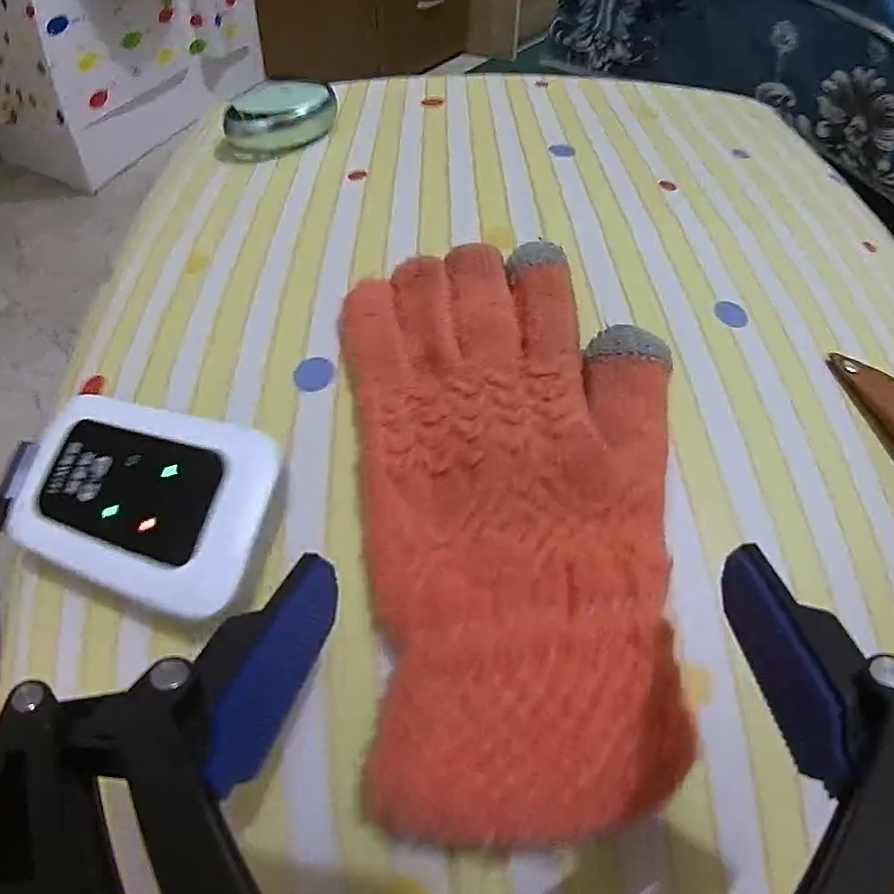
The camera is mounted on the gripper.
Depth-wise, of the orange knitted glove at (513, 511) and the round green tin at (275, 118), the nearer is the orange knitted glove.
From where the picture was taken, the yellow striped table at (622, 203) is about 0.25 metres away.
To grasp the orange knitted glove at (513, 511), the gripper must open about 0.08 metres.
